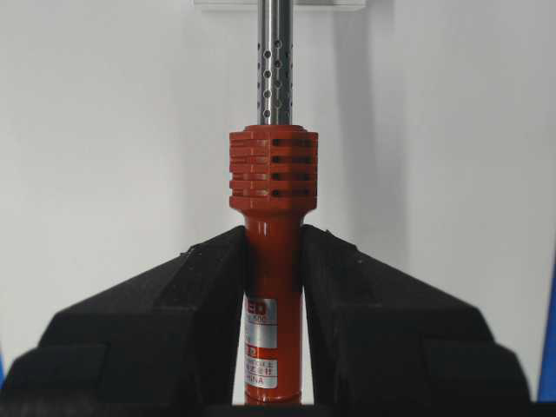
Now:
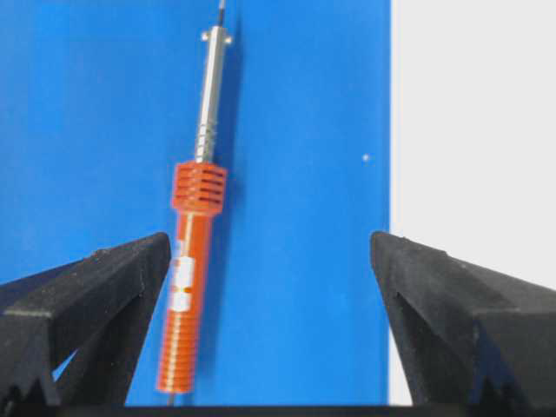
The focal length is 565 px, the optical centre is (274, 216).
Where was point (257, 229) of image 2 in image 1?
out of view
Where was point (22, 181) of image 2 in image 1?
out of view
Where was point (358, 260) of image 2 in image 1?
out of view
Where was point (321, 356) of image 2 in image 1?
out of view
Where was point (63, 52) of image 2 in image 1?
out of view
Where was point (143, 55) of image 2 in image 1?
out of view
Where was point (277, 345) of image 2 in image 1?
out of view
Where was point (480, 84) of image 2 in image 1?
out of view
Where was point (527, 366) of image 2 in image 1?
on the gripper
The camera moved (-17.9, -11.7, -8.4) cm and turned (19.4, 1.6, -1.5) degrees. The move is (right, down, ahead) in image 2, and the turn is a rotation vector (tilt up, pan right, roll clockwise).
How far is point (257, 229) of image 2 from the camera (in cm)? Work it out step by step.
Same point in image 1: out of view, so can't triangulate
Depth by eye ~ 28.6 cm
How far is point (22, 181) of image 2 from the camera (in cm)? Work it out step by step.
Same point in image 1: out of view, so can't triangulate
Depth by eye ~ 27.5 cm
